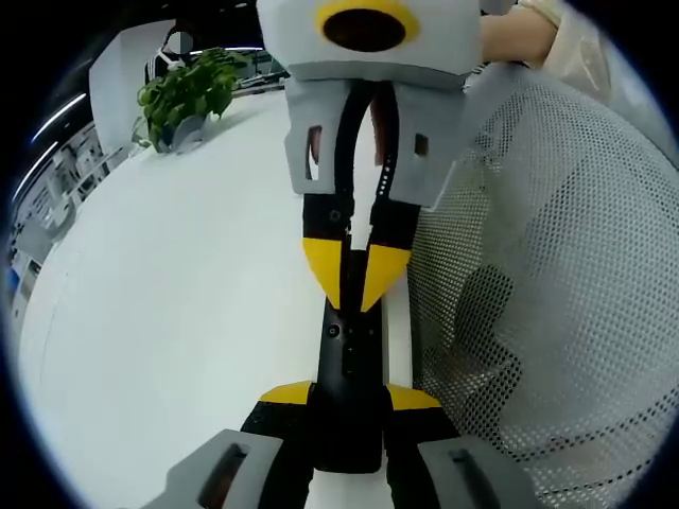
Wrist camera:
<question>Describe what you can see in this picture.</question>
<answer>Two grippers with yellow-and-black fingertips meet at a long black object above a white table. A leafy green plant stands at the far end of the table, and a pale mesh container or netting fills the right side. The left background looks like a bright indoor workspace.</answer>
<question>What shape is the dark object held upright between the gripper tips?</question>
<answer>It is a long, narrow rectangular bar.</answer>
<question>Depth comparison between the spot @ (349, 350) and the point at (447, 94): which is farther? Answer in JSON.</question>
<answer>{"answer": "spot @ (349, 350)"}</answer>
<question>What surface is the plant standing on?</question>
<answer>A white tabletop.</answer>
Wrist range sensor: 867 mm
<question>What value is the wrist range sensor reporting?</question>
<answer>The wrist range sensor reports 867 mm.</answer>
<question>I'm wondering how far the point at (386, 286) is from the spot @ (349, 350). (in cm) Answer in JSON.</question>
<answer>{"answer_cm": 4.5}</answer>
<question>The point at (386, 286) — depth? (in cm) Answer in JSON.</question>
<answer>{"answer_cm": 12.5}</answer>
